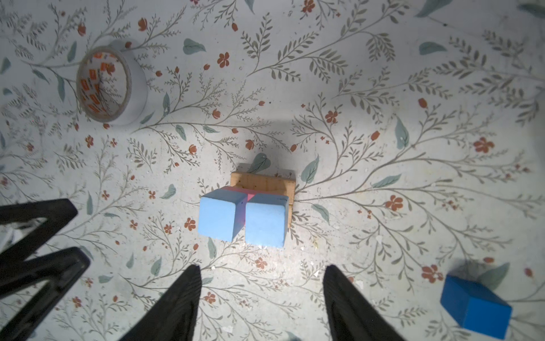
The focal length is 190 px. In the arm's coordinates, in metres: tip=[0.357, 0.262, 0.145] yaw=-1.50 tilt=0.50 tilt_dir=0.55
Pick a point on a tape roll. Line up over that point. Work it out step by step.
Tape roll: pixel (110, 79)
Going straight down, the gripper lands at: (276, 239)
Error right in the image ≈ -0.252 m
Error up in the image ≈ 0.161 m
Image right, in the arm's axes = (cos(yaw), sin(yaw)) = (cos(-1.50), sin(-1.50)) = (0.071, -0.997)
Image up, in the arm's axes = (-sin(yaw), cos(yaw)) = (0.997, 0.071)
Move = error right × image right + error up × image up = -0.252 × (0.071, -0.997) + 0.161 × (0.997, 0.071) = (0.143, 0.263) m
New position = tip + move = (0.357, 0.262) + (0.143, 0.263) = (0.500, 0.525) m
Distance to move = √(0.143² + 0.263²) = 0.299 m
Lined up to begin with (within 0.02 m)? 0.299 ≥ 0.02, so no
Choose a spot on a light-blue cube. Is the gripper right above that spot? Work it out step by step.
Light-blue cube: pixel (267, 207)
Going straight down, the gripper lands at: (276, 239)
Error right in the image ≈ -0.007 m
Error up in the image ≈ 0.021 m
Image right, in the arm's axes = (cos(yaw), sin(yaw)) = (cos(-1.50), sin(-1.50)) = (0.071, -0.997)
Image up, in the arm's axes = (-sin(yaw), cos(yaw)) = (0.997, 0.071)
Move = error right × image right + error up × image up = -0.007 × (0.071, -0.997) + 0.021 × (0.997, 0.071) = (0.020, 0.008) m
New position = tip + move = (0.357, 0.262) + (0.020, 0.008) = (0.377, 0.270) m
Distance to move = √(0.020² + 0.008²) = 0.022 m
Lined up (within 0.02 m)? 0.022 ≥ 0.02, so no
